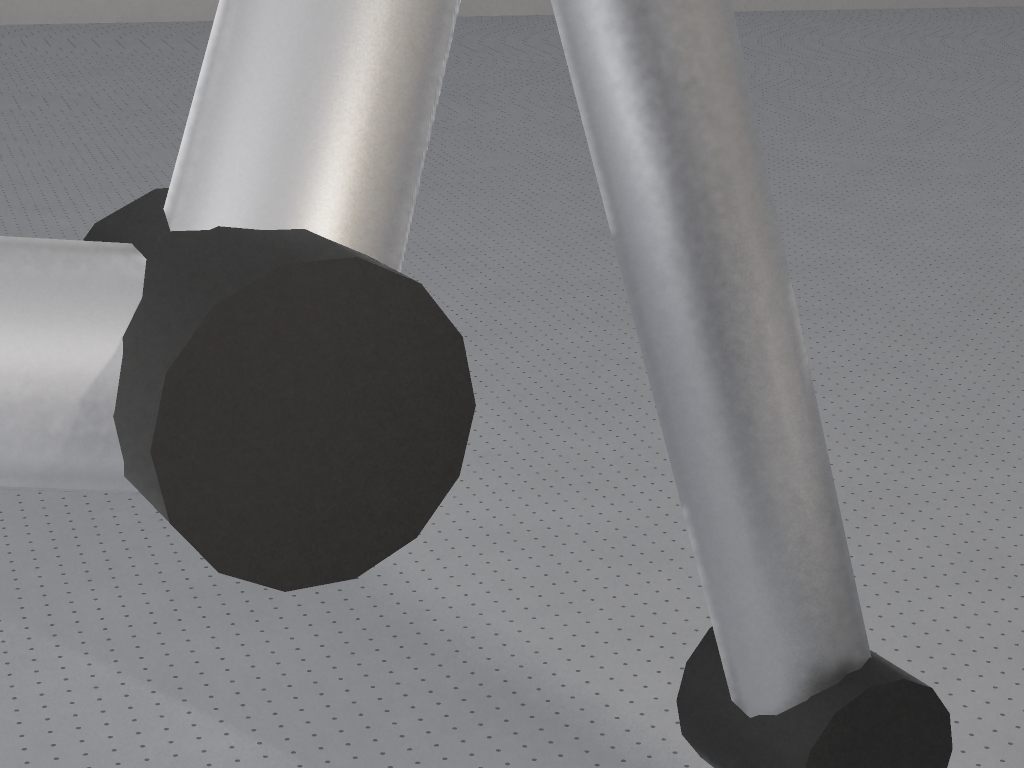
How much distance separates the camera from the point at (x=946, y=204)? -> 1.686 m
Measure how much further back the point at (x=104, y=153) is relative to the point at (x=695, y=688). -> 1.306 m
the point at (x=512, y=763) further than 1 m from cam -> no
I want the one farther from the camera, the point at (x=694, y=700) or the point at (x=303, y=532). -> the point at (x=694, y=700)
Taking depth into account, what's the distance between the point at (x=104, y=153) and the point at (x=512, y=763)? -> 1.256 m
What's the distance from my viewpoint to the point at (x=862, y=585)? -> 0.865 m
